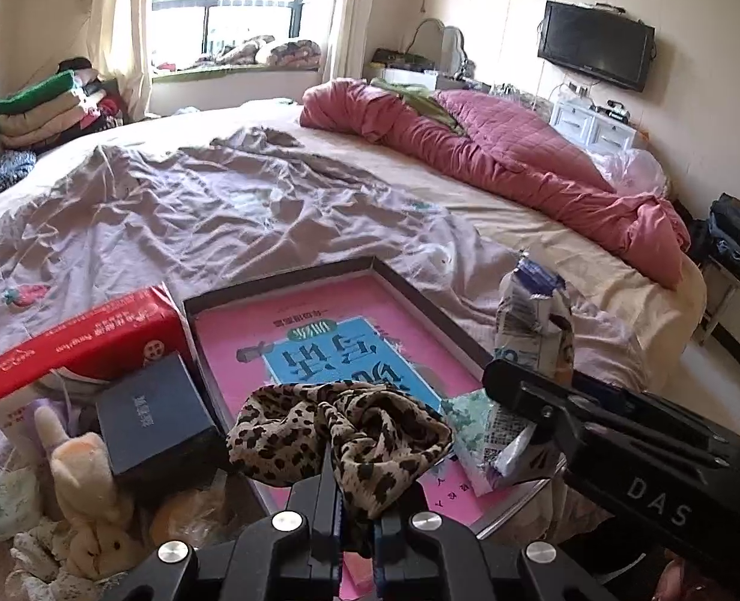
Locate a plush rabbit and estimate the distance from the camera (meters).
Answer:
[86,492], 0.135 meters

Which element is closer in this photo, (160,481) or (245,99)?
(160,481)

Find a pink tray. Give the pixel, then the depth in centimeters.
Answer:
[338, 318], 37.4 centimeters

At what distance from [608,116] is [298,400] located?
229.7 cm

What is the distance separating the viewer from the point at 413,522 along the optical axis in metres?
0.074

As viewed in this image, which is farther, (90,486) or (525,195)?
(525,195)

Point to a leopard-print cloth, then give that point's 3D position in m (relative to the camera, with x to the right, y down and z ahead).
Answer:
(344,438), at (-0.007, 0.040, 0.101)

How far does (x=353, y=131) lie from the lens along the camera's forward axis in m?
1.136

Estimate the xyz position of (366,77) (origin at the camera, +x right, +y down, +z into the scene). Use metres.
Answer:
(-0.014, -2.057, 2.942)

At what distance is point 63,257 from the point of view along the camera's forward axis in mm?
427

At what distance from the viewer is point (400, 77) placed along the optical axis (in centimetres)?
269.7

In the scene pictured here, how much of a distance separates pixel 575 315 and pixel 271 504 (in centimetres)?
41.6

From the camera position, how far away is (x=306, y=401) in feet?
0.420

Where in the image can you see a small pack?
(2, 504)

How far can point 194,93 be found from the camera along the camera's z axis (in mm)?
2310

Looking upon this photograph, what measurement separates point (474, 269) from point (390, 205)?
0.241m

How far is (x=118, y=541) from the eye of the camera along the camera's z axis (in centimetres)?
15.0

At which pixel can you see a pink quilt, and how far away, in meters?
(512, 156), 0.823 meters

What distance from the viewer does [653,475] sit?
0.064 meters

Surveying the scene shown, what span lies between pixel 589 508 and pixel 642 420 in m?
0.227

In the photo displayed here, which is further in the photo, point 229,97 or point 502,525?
point 229,97

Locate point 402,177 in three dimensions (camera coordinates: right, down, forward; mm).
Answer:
(76, -294, 842)

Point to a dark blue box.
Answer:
(152,420)
